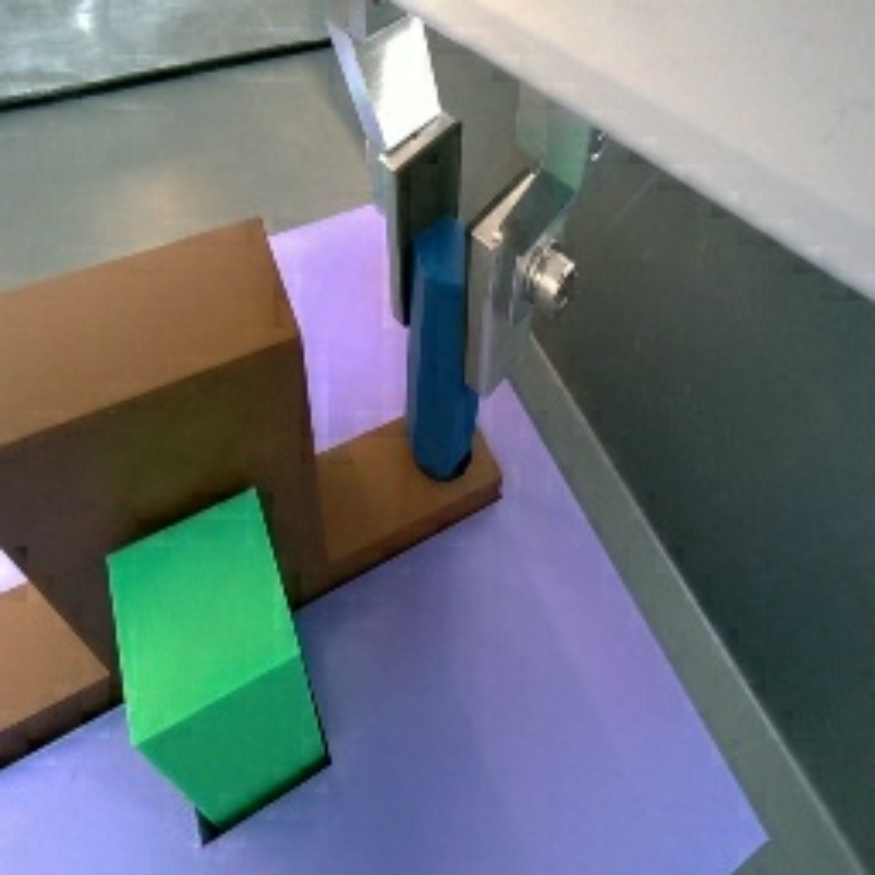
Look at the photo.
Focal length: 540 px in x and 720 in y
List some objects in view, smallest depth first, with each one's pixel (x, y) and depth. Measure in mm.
brown block: [145, 391], 93 mm
green block: [210, 647], 98 mm
brown block: [52, 681], 134 mm
brown block: [377, 504], 168 mm

